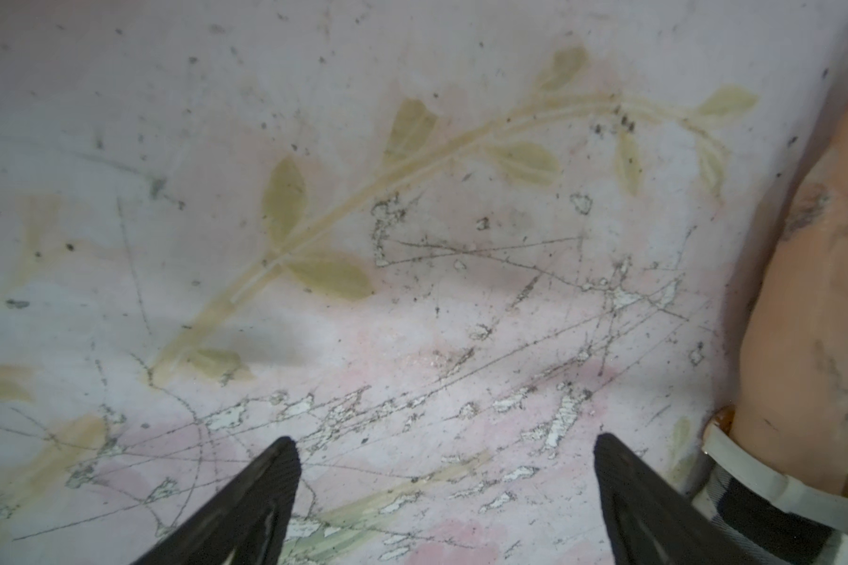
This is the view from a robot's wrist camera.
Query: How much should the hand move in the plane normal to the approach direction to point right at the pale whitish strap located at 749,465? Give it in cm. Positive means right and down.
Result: 16, 7
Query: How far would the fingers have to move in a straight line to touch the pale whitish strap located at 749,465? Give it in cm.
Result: 18
